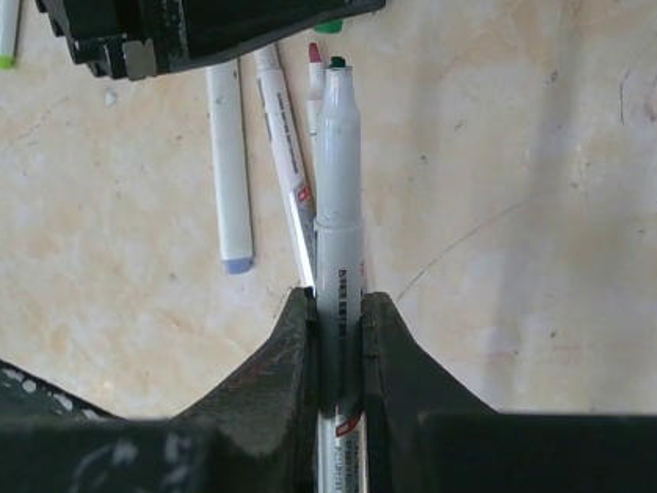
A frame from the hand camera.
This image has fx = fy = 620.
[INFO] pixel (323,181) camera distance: 11 centimetres.
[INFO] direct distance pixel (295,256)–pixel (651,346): 13 centimetres.
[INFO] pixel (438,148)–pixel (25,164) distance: 24 centimetres.
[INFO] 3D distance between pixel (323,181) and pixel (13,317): 32 centimetres.
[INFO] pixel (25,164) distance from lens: 34 centimetres.
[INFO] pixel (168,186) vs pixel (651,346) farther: Pixel (168,186).
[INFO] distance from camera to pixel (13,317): 37 centimetres.
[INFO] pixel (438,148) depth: 21 centimetres.
